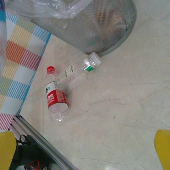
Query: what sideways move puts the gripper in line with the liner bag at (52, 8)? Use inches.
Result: My estimate is 2.3 in left.
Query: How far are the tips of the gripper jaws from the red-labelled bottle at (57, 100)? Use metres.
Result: The red-labelled bottle at (57, 100) is 0.349 m away.
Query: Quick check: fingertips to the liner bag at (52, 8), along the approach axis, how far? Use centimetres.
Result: 22.9 cm.
